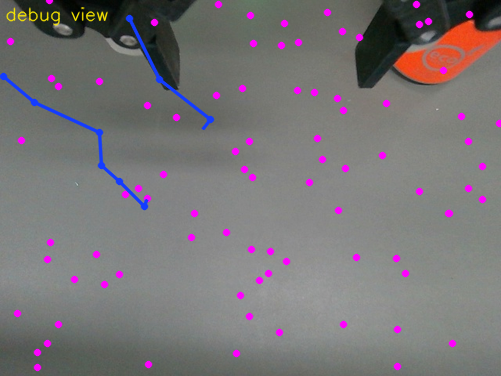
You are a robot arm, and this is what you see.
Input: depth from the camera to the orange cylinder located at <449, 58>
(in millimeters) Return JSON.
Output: {"value_mm": 544}
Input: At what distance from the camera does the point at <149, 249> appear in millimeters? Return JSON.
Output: {"value_mm": 538}
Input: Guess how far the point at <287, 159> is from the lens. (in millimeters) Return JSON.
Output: {"value_mm": 583}
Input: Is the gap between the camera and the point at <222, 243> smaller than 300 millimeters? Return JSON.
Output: {"value": false}
